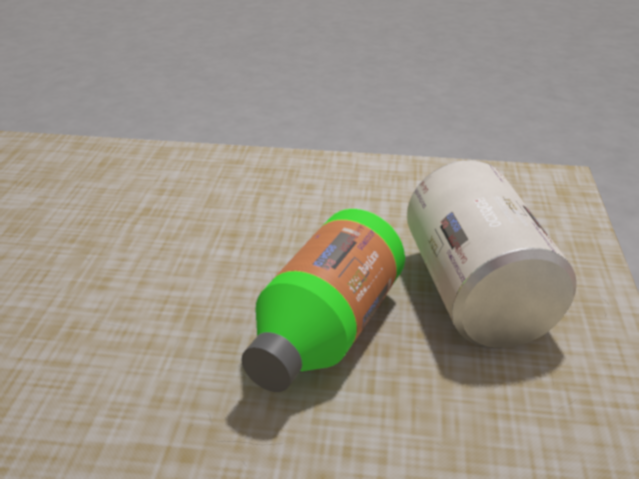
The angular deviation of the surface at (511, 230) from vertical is 89°.
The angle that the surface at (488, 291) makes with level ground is 90°.
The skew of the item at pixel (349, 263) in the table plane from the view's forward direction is 27°.
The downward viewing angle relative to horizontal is 35°.
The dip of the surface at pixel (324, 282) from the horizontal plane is 20°.
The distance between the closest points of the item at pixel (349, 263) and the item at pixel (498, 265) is 0.013 m.
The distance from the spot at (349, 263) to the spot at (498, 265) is 0.082 m.
